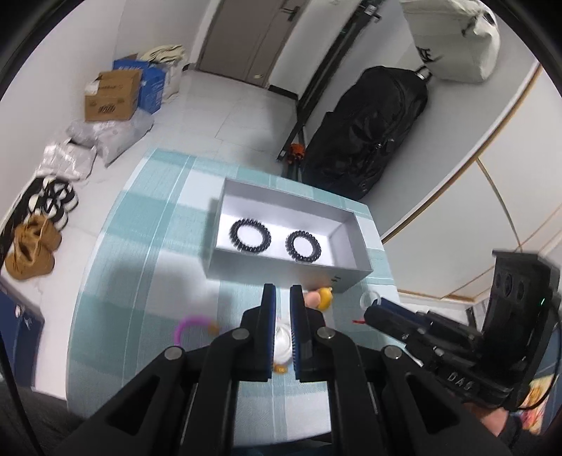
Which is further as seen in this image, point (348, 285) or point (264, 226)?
point (264, 226)

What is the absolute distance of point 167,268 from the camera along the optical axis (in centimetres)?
20.6

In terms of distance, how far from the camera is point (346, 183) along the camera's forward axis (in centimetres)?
52.8

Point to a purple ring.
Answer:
[193, 322]

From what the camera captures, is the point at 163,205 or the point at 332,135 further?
the point at 332,135

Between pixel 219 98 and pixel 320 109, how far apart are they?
849mm

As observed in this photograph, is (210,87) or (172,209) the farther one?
(210,87)

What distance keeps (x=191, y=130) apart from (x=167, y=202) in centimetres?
103.9

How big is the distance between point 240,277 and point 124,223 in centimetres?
15.6

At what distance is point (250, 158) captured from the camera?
1.10 metres

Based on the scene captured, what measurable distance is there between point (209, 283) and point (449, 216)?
0.56 metres

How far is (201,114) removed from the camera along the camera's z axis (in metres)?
1.18

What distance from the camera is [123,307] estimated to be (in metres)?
0.16

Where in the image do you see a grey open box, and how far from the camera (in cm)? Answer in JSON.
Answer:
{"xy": [278, 268], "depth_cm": 20.9}

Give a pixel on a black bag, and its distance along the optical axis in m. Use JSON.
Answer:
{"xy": [365, 130], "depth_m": 0.424}

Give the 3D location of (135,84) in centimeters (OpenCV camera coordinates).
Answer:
(-67.5, -72.3, 63.5)

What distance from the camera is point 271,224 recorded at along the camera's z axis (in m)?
0.30

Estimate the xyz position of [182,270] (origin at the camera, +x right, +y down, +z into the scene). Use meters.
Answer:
(-0.105, 0.034, 0.212)

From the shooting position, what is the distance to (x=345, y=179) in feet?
1.72

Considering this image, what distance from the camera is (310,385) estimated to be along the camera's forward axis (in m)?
0.19
